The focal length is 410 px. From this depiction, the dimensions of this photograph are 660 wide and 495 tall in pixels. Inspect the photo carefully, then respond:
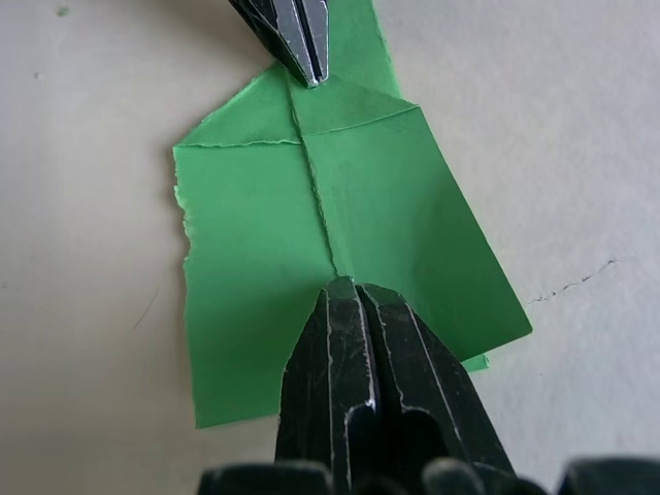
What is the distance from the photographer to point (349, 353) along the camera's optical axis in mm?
65

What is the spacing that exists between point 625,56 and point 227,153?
14.7 cm

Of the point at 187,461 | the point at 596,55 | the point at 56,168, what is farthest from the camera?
the point at 596,55

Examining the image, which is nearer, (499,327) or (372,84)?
(499,327)

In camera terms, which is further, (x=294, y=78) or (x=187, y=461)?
(x=294, y=78)

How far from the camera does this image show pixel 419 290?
0.106 metres

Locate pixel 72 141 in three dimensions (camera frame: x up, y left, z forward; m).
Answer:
(0.030, 0.074, 0.114)

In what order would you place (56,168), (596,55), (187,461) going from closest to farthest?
(187,461)
(56,168)
(596,55)

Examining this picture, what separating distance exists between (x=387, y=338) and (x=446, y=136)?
0.081 metres

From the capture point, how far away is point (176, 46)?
128 mm

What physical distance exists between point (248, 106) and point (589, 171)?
0.362 feet

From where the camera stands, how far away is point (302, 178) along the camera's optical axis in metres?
0.118

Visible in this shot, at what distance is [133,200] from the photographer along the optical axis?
0.359ft

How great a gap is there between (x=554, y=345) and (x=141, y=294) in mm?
108

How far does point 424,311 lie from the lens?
10.4cm

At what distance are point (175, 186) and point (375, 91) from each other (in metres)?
0.070

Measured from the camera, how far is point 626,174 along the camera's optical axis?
128 millimetres

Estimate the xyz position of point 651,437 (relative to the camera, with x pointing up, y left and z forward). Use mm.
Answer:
(-48, -80, 99)

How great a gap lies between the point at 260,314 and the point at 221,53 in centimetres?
8.5

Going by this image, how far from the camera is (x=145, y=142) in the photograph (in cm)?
11.6

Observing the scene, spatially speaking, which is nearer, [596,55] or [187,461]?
[187,461]

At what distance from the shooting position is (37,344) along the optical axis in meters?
0.094

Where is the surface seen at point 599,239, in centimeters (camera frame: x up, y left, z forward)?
(0.1, -8.1, 11.9)
